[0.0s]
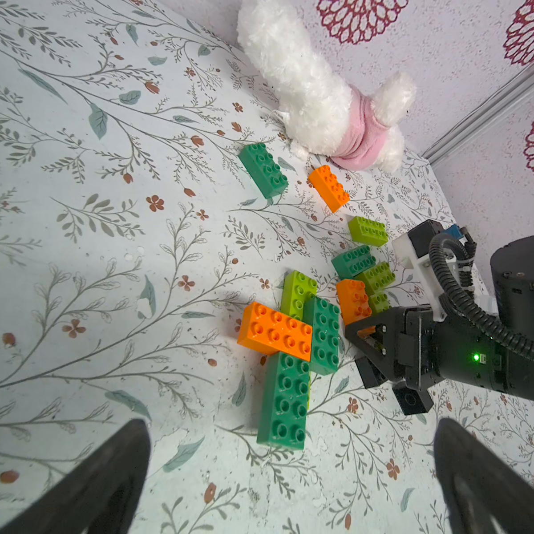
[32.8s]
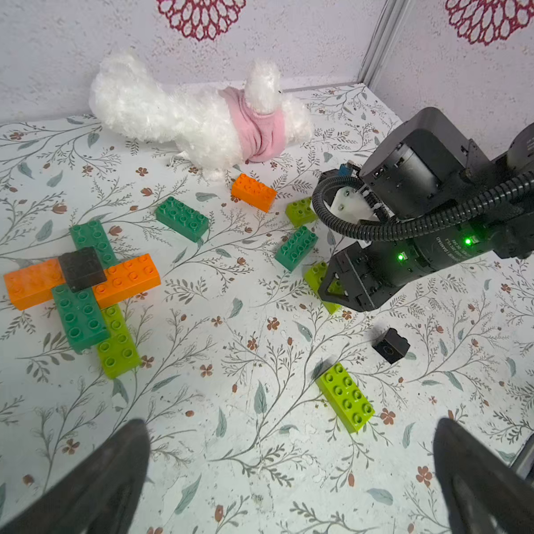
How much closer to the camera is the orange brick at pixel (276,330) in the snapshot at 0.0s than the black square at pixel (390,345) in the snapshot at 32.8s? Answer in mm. 121 mm
